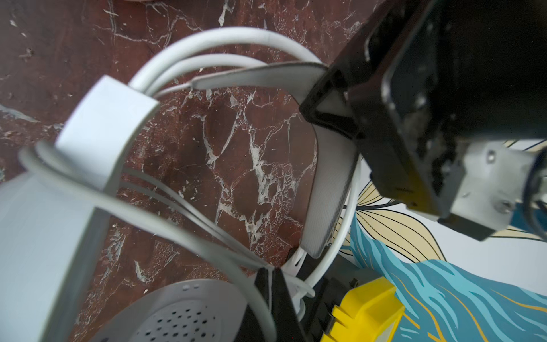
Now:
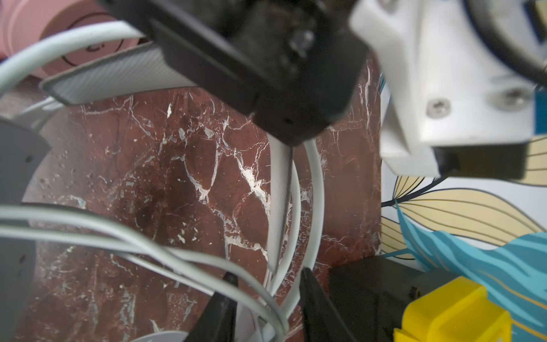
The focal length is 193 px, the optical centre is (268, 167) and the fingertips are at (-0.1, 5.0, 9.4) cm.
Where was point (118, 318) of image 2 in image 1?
[104, 254]
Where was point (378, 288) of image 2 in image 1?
[329, 274]
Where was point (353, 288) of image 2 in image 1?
[308, 268]
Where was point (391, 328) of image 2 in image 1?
[332, 304]
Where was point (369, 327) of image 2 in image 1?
[313, 299]
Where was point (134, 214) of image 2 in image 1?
[143, 160]
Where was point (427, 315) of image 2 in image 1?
[360, 300]
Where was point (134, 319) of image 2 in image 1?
[119, 258]
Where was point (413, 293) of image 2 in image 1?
[353, 283]
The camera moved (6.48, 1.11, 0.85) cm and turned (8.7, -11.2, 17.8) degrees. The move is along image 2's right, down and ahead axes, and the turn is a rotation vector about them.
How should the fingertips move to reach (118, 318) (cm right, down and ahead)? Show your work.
Match in image 1: (104, 254)
Lens distortion: small
Corrected for the turn = (104, 254) rotated by (-8.7, 11.2, -17.8) degrees = (184, 319)
Disparity in x = 184 − 118 = 66 px
Pixels from centre = 184 − 268 = -84 px
Depth = (focal length × move right − pixels from centre × move ahead) / disparity = (193 × 6.48 − (-84) × 0.85) / 66 = (1250.64 − (-71.4)) / 66 = 1322.04 / 66 = 20.0 cm
Right of the camera ≈ -15.6 cm
Down from the camera ≈ 14.8 cm
Offset = (right, down, depth) − fingertips = (-15.6, 14.8, 20.0) − (-0.1, 5.0, 9.4) = (-15.5, 9.8, 10.6) cm
If I closed now, would that point be between the fingertips? no
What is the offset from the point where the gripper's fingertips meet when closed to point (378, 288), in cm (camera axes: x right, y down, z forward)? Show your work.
Match in image 1: (329, 274)
Lens distortion: small, but non-square pixels can throw off triangulation
Depth by eye ≈ 26.4 cm
Right of the camera ≈ 15.1 cm
Down from the camera ≈ 15.6 cm
Offset = (right, down, depth) − fingertips = (15.1, 15.6, 26.4) − (-0.1, 5.0, 9.4) = (15.2, 10.6, 17.0) cm
If I closed now, would that point be between the fingertips? no
